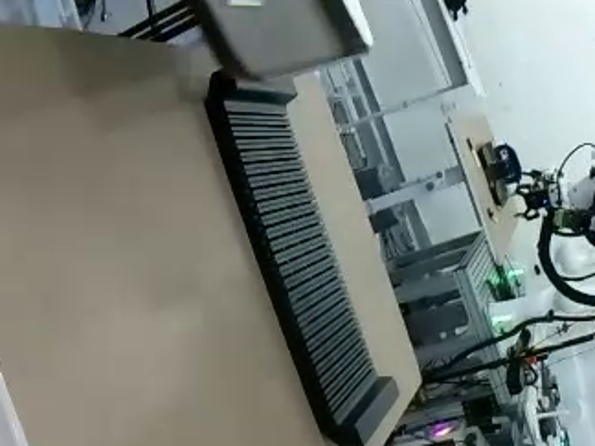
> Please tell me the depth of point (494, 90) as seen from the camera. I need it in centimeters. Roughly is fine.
424
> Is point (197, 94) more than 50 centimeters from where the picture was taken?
yes
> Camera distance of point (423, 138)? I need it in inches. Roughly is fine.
169
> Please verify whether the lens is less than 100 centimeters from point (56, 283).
yes
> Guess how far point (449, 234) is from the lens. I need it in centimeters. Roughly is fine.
410
